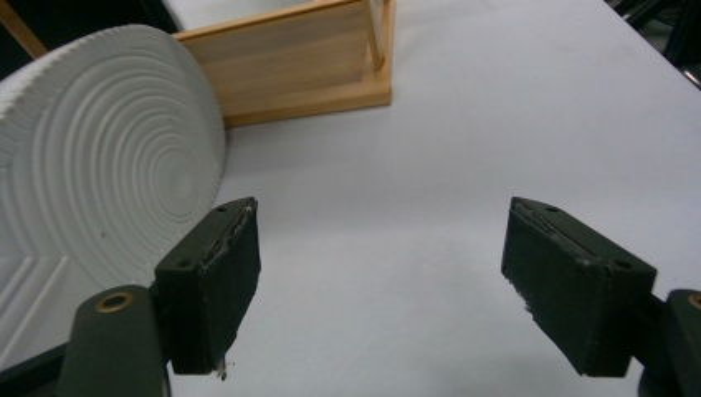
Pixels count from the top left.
- point column 296, row 187 depth: 22 cm
- camera range to point column 374, row 151: 22 cm
- camera-nearest of point column 624, row 306 and point column 354, row 227: point column 624, row 306
- point column 645, row 126 camera distance: 19 cm
- point column 313, row 176 camera distance: 22 cm
